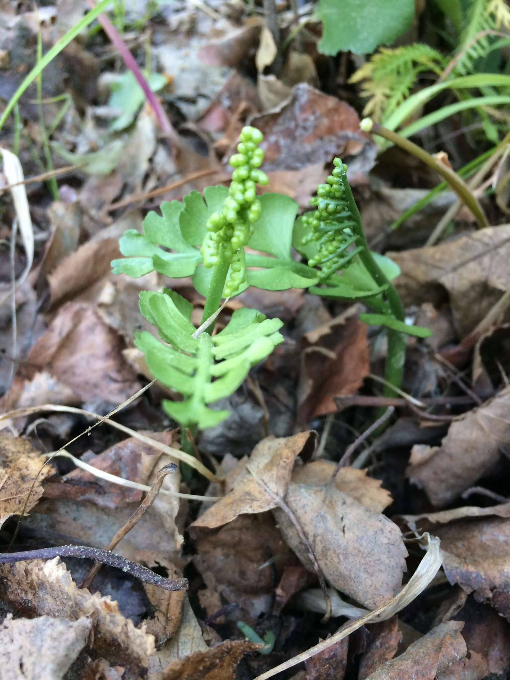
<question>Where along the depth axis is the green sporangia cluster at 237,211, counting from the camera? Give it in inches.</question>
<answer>Roughly 3.7 in from the viewpoint.</answer>
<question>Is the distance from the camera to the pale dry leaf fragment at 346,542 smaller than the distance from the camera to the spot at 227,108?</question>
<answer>yes</answer>
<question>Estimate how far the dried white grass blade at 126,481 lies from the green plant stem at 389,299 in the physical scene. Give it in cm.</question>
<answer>5.6 cm</answer>
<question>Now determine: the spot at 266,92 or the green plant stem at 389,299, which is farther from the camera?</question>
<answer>The spot at 266,92, it's more distant.</answer>
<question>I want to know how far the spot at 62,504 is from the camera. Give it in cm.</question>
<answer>Maybe 12.0 cm.</answer>
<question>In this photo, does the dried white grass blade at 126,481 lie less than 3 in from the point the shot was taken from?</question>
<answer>no</answer>
